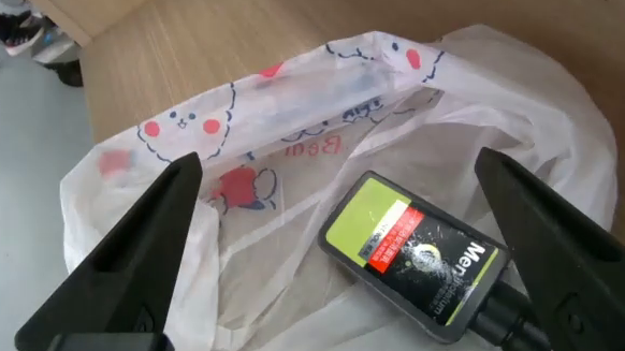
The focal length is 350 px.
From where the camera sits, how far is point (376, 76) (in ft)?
0.827

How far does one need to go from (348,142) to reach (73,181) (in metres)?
0.198

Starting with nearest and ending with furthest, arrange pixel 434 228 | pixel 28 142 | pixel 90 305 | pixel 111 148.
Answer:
pixel 90 305 < pixel 434 228 < pixel 111 148 < pixel 28 142

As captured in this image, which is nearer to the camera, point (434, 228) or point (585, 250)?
point (585, 250)

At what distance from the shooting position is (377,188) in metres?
0.217

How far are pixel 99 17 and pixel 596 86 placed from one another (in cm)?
58.4

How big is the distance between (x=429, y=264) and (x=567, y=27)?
0.754 feet

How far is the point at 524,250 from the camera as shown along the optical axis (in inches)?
3.60

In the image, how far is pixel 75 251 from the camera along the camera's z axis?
0.701 feet

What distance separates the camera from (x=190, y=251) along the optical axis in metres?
0.260

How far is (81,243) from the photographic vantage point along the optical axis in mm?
213

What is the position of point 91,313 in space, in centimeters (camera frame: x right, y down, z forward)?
(-4.1, 2.6, 6.4)

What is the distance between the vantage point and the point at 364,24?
342mm

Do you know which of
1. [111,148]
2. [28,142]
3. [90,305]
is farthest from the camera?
[28,142]

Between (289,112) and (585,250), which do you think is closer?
(585,250)

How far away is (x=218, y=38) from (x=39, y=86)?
2246mm

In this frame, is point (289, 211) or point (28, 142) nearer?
point (289, 211)

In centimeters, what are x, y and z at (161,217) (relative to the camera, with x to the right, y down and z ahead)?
(-3.8, 1.1, 8.8)

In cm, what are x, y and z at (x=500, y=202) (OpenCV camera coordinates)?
(5.6, 0.8, 10.3)

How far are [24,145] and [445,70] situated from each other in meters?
2.245

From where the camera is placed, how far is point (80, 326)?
0.062 m

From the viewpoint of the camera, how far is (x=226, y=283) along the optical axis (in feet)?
0.826

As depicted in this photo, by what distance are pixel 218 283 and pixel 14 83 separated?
105.65 inches
